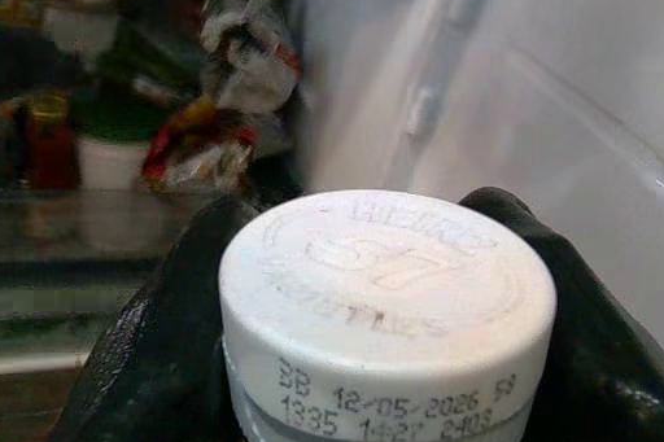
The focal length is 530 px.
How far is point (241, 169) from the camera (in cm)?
57.5
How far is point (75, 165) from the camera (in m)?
0.540
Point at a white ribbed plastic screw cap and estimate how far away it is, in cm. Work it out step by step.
Position in the image: (389, 316)
Edges: (225, 344), (547, 344)
Apparent span = 547 - 225 = 322 px
True span ~ 3.5 cm
Depth = focal length * true span / apparent span = 530 * 3.5 / 322 = 5.8 cm
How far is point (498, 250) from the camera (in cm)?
6.6
